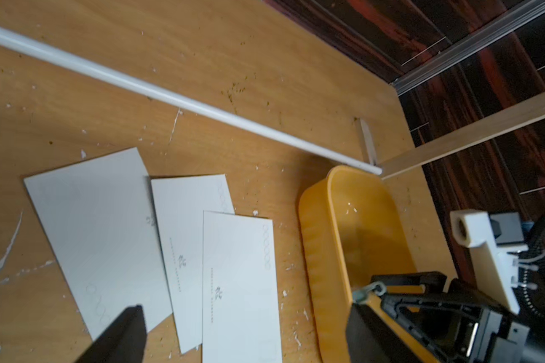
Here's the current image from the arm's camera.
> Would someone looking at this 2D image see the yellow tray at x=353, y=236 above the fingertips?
Yes.
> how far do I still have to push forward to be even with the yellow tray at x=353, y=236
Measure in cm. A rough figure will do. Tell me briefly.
About 27 cm.
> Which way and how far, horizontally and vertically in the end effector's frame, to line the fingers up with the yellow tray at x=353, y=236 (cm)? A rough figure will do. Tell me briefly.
Go 17 cm right and 20 cm down.
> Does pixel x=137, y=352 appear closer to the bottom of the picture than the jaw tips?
Yes.
